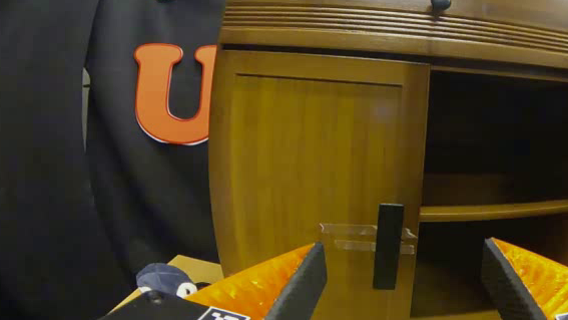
Of point (197, 147) and point (285, 317), the one farther from the camera is point (197, 147).
Measured point to point, point (285, 317) and point (321, 152) are 300 millimetres apart.
Along the camera's viewing axis, point (480, 316) is 458 millimetres out.
Point (321, 152) sits 393 millimetres from the camera.
The camera is separated from point (213, 156) by 421 millimetres.
The distance from the camera to point (307, 204) is 414 millimetres.
Taking depth into account, point (213, 156) and point (480, 316) are 544 millimetres apart.
The z-distance from the camera to point (154, 211) is 933 millimetres.
